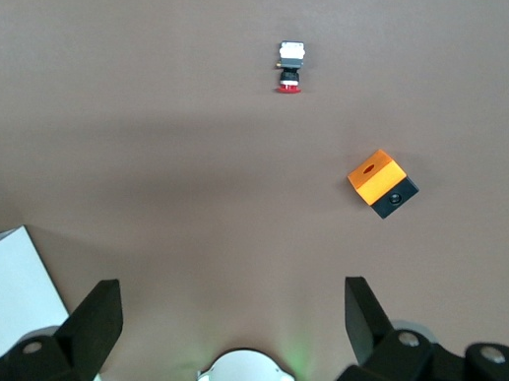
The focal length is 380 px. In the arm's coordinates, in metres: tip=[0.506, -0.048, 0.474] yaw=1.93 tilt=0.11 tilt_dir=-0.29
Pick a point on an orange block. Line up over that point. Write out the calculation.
Orange block: pixel (382, 182)
Going straight down, the gripper lands at: (268, 123)
Gap right in the picture ≈ 0.171 m
Gap up in the picture ≈ -0.079 m
Picture right, in the arm's axes = (cos(yaw), sin(yaw)) = (cos(1.93), sin(1.93)) = (-0.352, 0.936)
Picture up, in the arm's axes = (-sin(yaw), cos(yaw)) = (-0.936, -0.352)
Move = gap right * picture right + gap up * picture up = 0.171 * (-0.352, 0.936) + (-0.079) * (-0.936, -0.352) = (0.014, 0.188) m
New position = tip + move = (0.506, -0.048) + (0.014, 0.188) = (0.520, 0.140) m
Length of the move = sqrt(0.014^2 + 0.188^2) = 0.189 m
Already lined up (within 0.02 m)? 0.189 >= 0.02, so no
